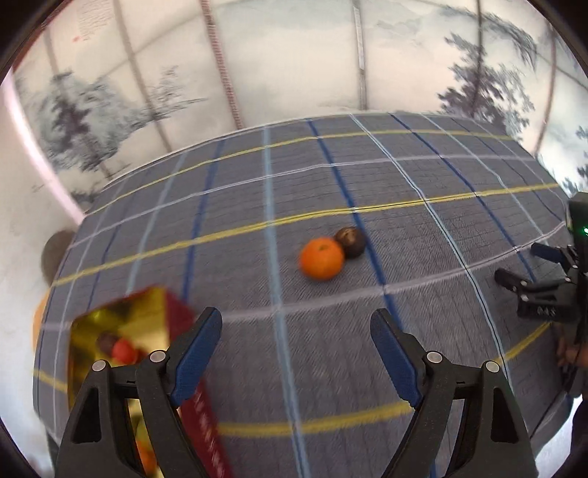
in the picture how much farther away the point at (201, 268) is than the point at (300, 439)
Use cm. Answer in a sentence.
That's about 11.8 centimeters.
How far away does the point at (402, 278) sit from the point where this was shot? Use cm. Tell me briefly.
Looks like 20.5 centimeters.
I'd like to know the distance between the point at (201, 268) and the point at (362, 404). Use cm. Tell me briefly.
Just about 22.0 centimeters.
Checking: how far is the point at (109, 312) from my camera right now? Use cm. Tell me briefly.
Depth: 18.2 centimeters.
